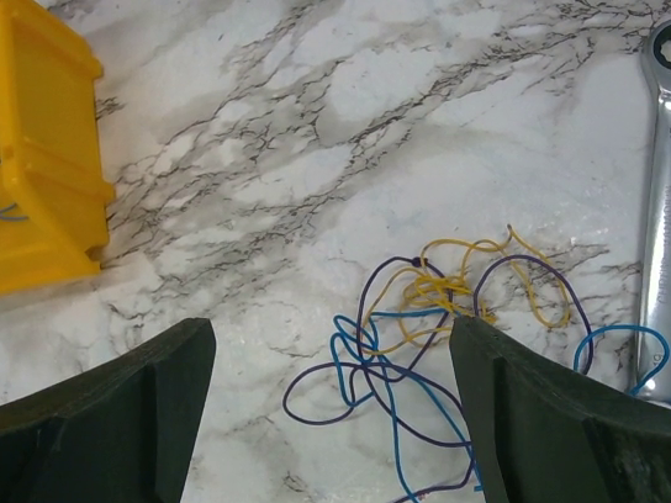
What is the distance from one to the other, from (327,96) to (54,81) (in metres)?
0.16

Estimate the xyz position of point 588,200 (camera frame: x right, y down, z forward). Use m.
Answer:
(0.129, -0.026, 0.242)

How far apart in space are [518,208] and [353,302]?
0.10m

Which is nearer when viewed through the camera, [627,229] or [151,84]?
[627,229]

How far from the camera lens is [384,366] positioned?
0.838ft

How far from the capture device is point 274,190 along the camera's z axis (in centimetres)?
28.9

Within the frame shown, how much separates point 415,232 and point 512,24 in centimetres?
12.9

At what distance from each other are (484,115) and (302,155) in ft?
0.34

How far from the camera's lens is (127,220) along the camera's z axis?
0.31 m

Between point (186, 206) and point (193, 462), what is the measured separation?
152mm

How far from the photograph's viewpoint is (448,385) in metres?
0.24

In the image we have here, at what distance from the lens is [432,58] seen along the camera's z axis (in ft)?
0.91

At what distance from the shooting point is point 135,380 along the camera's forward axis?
0.318ft

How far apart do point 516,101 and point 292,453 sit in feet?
0.74

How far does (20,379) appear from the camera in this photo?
0.32 meters

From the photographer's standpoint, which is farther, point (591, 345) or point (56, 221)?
point (56, 221)

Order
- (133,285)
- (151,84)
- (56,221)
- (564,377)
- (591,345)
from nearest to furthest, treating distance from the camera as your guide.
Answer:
(564,377)
(591,345)
(56,221)
(133,285)
(151,84)

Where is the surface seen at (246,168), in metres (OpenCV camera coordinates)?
(-0.054, -0.050, 0.297)

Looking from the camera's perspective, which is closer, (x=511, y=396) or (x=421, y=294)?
(x=511, y=396)

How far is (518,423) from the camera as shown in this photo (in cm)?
9.1

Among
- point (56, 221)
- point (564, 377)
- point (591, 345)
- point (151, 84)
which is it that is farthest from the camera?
point (151, 84)

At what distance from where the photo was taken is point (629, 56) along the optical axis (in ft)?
0.82

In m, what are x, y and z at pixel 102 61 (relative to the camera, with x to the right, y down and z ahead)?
(-0.160, -0.131, 0.340)
